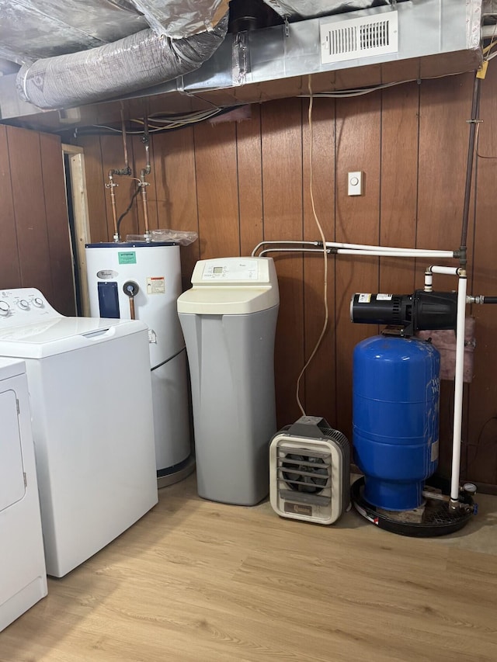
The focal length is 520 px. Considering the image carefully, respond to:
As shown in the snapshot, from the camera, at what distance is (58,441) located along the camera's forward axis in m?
1.92

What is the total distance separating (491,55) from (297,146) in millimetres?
918

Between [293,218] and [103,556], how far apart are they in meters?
1.80

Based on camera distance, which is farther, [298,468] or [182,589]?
[298,468]

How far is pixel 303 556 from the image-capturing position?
2.07 m

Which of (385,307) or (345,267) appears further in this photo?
(345,267)

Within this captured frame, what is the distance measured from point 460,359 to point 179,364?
1388 millimetres

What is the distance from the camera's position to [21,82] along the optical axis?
7.89 feet

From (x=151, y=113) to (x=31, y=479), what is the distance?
6.15 feet

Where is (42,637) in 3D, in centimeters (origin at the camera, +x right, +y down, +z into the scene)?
(-67, 99, 168)

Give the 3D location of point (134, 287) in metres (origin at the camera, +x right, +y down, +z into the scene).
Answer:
(-0.56, -0.21, 2.55)

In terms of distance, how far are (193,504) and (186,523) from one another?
17 centimetres

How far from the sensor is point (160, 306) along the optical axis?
2.61 meters

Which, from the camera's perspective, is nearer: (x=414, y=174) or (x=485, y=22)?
(x=485, y=22)

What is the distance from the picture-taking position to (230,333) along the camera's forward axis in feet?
7.48

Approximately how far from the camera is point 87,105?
2.48 m

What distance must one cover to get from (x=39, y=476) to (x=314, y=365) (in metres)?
1.44

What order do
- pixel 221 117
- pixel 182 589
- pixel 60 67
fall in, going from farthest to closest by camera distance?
pixel 221 117
pixel 60 67
pixel 182 589

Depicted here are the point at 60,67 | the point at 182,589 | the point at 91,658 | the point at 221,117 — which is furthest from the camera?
the point at 221,117

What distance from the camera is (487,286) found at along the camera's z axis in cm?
235

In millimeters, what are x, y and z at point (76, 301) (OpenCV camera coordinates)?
(-1031, -177, 3119)

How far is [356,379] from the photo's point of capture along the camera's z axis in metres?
2.26

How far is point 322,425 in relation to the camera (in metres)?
2.39
